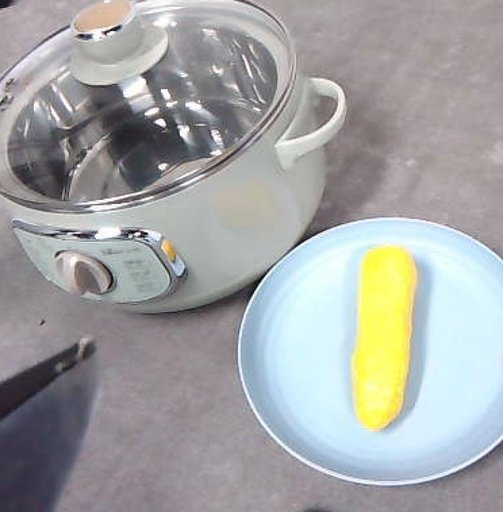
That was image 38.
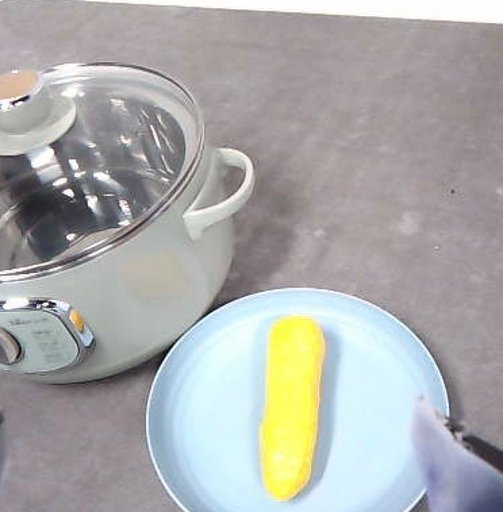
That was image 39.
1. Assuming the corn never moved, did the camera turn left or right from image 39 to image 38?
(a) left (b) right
a
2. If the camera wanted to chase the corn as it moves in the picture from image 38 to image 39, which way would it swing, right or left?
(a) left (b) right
a
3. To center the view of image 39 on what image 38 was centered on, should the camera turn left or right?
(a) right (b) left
b
